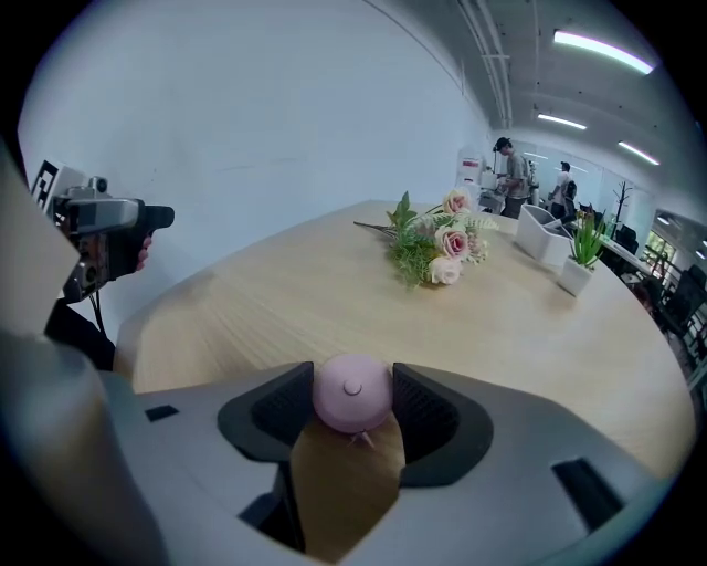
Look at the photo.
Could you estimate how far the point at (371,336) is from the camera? 142 mm
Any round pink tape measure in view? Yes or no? yes
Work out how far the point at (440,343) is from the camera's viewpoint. 127 mm
